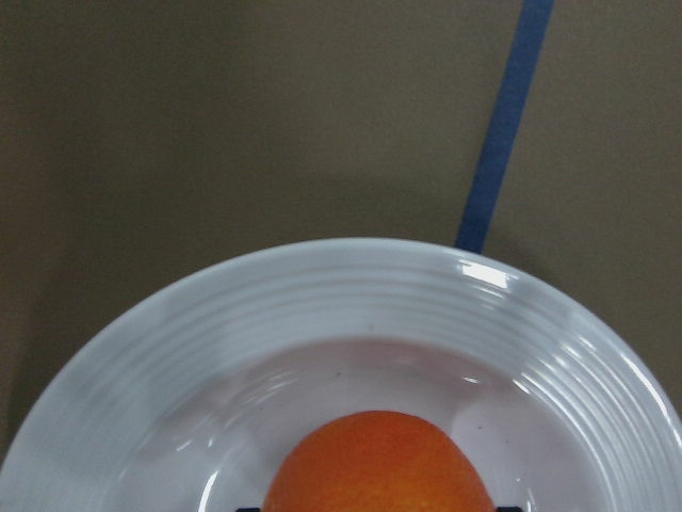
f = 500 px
Prompt: If you stretched a string from point (x=113, y=73) straight to point (x=44, y=21), how long would it be?
Response: Around 1.0 inches.

Prompt: Depth to point (x=52, y=417), please.
Response: Around 5.3 inches.

Prompt: Distance of point (x=373, y=326) from the lens?
Response: Around 5.6 inches.

Prompt: Less than 4 inches from the camera: is that where point (x=94, y=426) is?
Response: Nope.

Prompt: camera to point (x=44, y=21) distance pls
Response: Around 6.0 inches.

Prompt: What is the distance between the camera and point (x=113, y=73)?
Response: Around 6.1 inches.

Prompt: please estimate depth for point (x=110, y=105)
Response: Around 6.1 inches.

